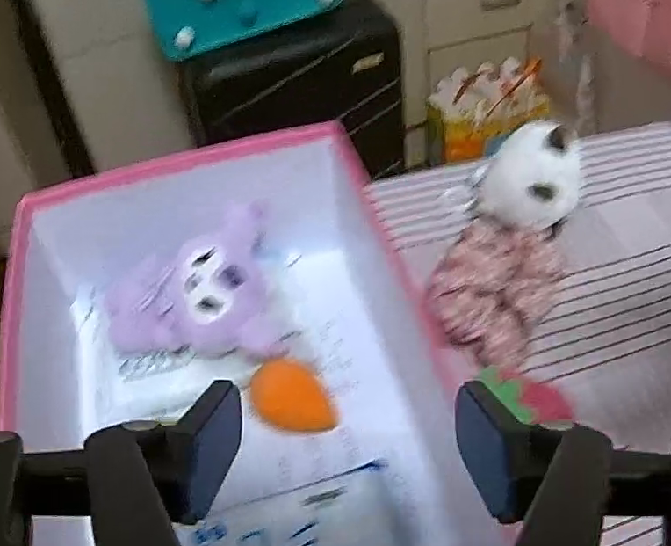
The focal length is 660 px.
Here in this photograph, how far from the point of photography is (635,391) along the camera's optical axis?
1.256 ft

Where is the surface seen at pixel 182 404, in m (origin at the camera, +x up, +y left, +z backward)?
(-0.080, 0.093, -0.387)

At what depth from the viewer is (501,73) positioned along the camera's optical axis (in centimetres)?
136.1

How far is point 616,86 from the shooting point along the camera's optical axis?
4.061 ft

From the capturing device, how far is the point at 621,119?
1.26m

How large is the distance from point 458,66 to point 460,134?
0.526 ft

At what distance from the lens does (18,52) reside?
122.2 centimetres

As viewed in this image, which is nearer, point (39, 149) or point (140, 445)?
point (140, 445)

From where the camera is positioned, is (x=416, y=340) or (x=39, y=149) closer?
(x=416, y=340)

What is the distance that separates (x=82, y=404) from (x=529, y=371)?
11.29 inches

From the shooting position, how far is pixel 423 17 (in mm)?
1240

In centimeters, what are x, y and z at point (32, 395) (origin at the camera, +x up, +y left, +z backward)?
(-6.6, 16.1, -31.9)

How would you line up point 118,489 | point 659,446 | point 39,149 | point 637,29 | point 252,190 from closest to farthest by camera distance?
1. point 118,489
2. point 659,446
3. point 252,190
4. point 637,29
5. point 39,149

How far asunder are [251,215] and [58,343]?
0.492 feet

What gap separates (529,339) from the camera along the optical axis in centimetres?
41.2

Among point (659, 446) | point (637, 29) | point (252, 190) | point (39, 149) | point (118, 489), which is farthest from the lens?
point (39, 149)

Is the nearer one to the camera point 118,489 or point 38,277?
point 118,489

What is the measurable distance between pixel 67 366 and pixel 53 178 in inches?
44.53

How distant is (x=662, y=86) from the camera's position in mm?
1084

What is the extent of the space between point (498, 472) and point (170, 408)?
30.5cm

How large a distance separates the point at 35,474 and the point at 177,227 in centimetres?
34.2

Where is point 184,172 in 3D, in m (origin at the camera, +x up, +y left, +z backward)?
(0.061, 0.093, -0.395)

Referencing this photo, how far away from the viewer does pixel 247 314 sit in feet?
1.26
